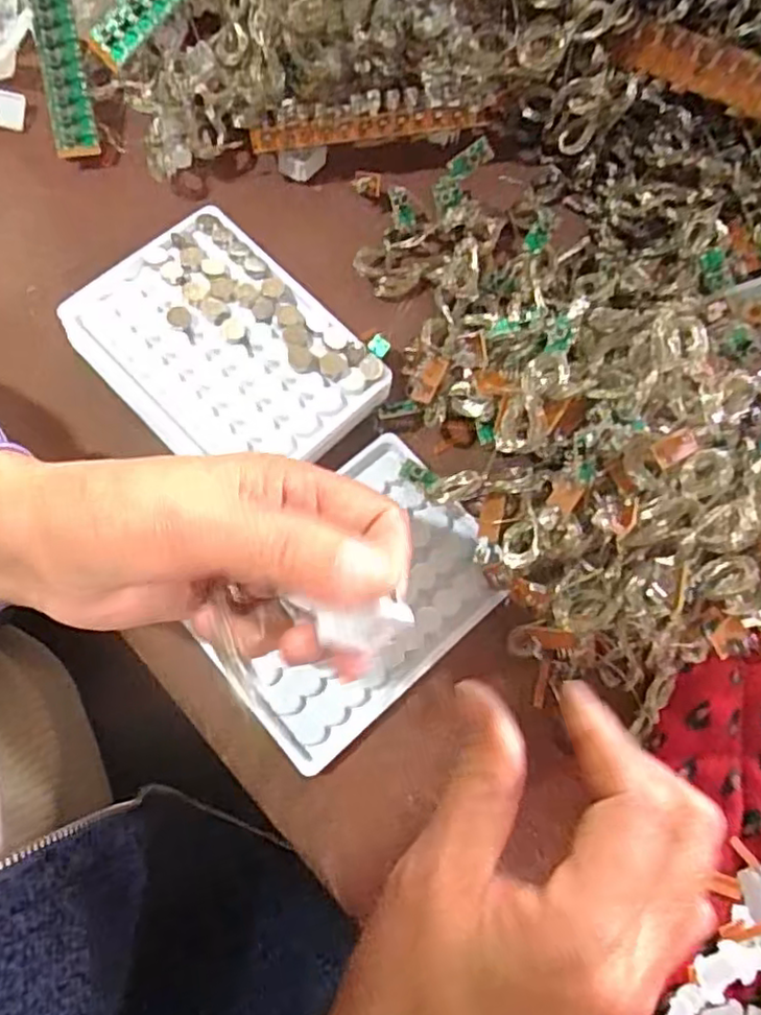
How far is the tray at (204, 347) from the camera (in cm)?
32.4
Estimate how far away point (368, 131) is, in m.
0.35
